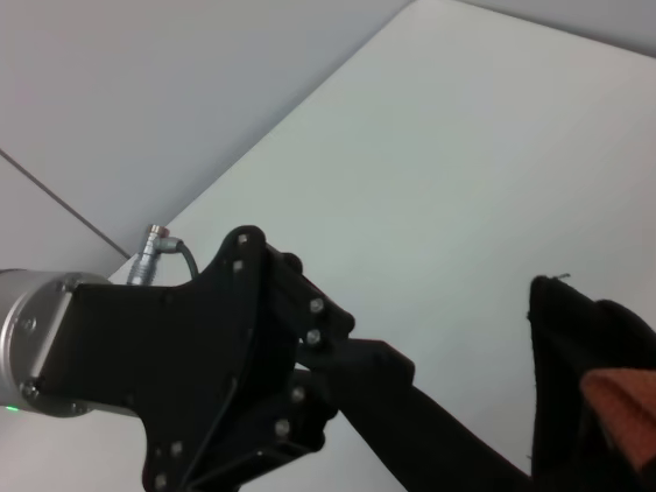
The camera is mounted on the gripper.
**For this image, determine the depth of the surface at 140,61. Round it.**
approximately 65 centimeters

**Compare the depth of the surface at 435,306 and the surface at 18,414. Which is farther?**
the surface at 18,414

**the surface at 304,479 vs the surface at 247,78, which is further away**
the surface at 247,78

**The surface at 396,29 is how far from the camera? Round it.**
approximately 71 centimeters

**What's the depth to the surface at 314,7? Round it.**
approximately 72 centimeters

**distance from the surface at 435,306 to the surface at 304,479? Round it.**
approximately 14 centimeters

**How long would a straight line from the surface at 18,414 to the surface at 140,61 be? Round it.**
approximately 33 centimeters

